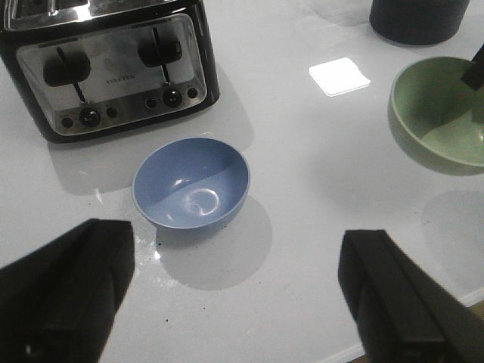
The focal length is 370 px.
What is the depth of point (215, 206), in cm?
45.4
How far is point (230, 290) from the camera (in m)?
0.391
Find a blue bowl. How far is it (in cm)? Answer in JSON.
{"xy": [190, 185], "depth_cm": 47.6}
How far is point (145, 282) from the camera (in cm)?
40.1
